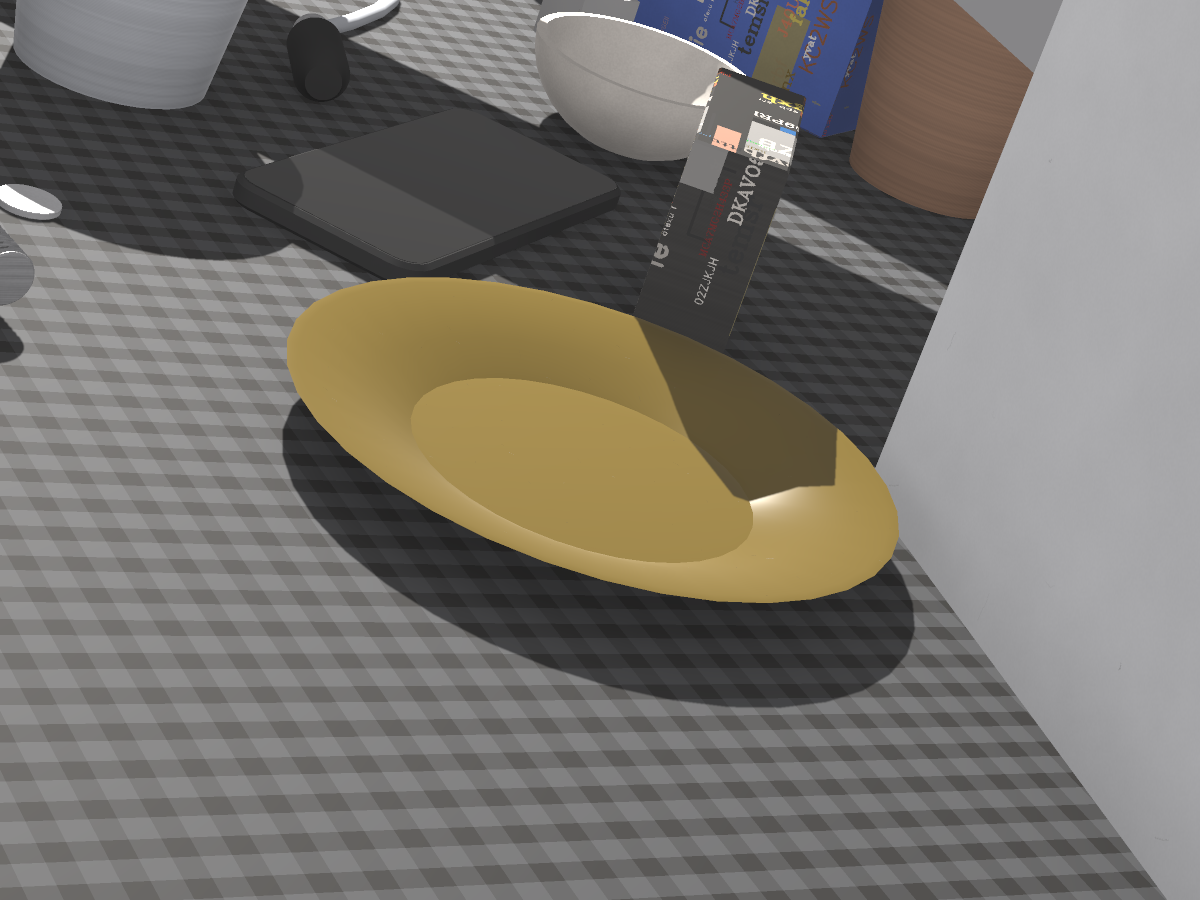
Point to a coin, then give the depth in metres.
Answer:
[29,202], 0.786 metres

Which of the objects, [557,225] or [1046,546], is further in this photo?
[557,225]

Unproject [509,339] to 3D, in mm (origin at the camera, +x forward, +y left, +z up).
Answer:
(786, 25, 31)

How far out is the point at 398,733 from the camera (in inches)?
23.78

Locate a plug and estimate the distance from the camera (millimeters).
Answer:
(317, 58), 926 millimeters

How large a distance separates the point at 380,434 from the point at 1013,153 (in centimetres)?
18.6

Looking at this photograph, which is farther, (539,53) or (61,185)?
(539,53)

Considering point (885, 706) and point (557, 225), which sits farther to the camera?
point (557, 225)

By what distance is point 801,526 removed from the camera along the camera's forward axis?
73.7cm

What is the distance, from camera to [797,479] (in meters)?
0.762

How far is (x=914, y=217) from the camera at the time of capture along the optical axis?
102.8cm

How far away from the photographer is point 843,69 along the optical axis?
1065mm

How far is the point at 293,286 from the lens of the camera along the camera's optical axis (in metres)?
0.797

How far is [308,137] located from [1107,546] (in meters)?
0.335

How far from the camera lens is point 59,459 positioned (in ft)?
2.180

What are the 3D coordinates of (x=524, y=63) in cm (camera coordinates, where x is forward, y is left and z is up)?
(104.5, 2.8, 14.4)

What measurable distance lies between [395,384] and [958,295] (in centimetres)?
15.5

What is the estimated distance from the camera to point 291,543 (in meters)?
0.664

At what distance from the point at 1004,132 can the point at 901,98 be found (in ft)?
0.130
